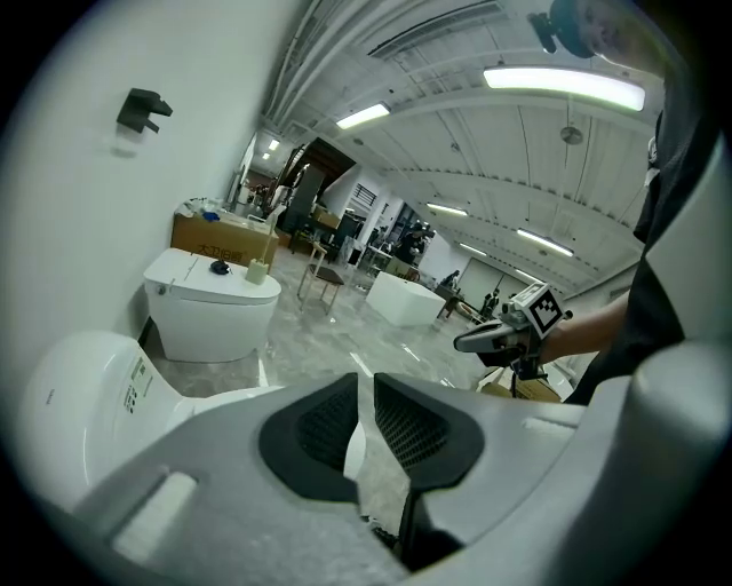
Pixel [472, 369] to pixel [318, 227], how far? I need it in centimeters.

About 445.7 centimeters, straight-line.

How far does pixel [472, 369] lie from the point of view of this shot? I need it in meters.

Maybe 2.338 meters.

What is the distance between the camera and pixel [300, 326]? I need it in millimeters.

1514 millimeters.

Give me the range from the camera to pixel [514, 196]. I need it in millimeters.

It's 2417 millimeters away.

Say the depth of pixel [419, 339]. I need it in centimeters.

Around 252.1 centimeters.

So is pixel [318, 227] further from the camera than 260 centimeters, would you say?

yes

